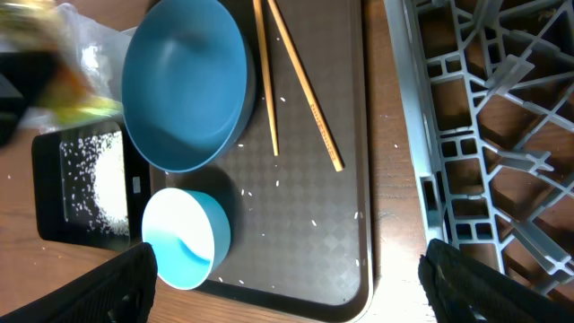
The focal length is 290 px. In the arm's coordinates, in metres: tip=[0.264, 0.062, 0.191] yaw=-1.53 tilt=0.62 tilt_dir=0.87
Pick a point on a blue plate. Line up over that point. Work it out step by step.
Blue plate: at (188, 82)
Where the gripper would land: (385, 194)
Error right in the image ≈ -0.243 m
Error up in the image ≈ 0.129 m
Image right, in the arm's axes = (cos(yaw), sin(yaw)) = (cos(-1.53), sin(-1.53)) = (0.041, -0.999)
Image up, in the arm's axes = (-sin(yaw), cos(yaw)) = (0.999, 0.041)
Move = error right × image right + error up × image up = -0.243 × (0.041, -0.999) + 0.129 × (0.999, 0.041) = (0.119, 0.248) m
Goal = tip + move = (0.264, 0.062) + (0.119, 0.248) = (0.383, 0.310) m
Distance to move = √(0.119² + 0.248²) = 0.275 m
Lined up to begin with (within 0.02 m)? 0.275 ≥ 0.02, so no
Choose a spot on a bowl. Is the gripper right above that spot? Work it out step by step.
Bowl: at (186, 231)
Where the gripper would land: (385, 194)
Error right in the image ≈ -0.255 m
Error up in the image ≈ -0.069 m
Image right, in the arm's axes = (cos(yaw), sin(yaw)) = (cos(-1.53), sin(-1.53)) = (0.041, -0.999)
Image up, in the arm's axes = (-sin(yaw), cos(yaw)) = (0.999, 0.041)
Move = error right × image right + error up × image up = -0.255 × (0.041, -0.999) + (-0.069) × (0.999, 0.041) = (-0.079, 0.252) m
Goal = tip + move = (0.264, 0.062) + (-0.079, 0.252) = (0.185, 0.314) m
Distance to move = √((-0.079)² + 0.252²) = 0.264 m
Lined up (within 0.02 m)? 0.264 ≥ 0.02, so no
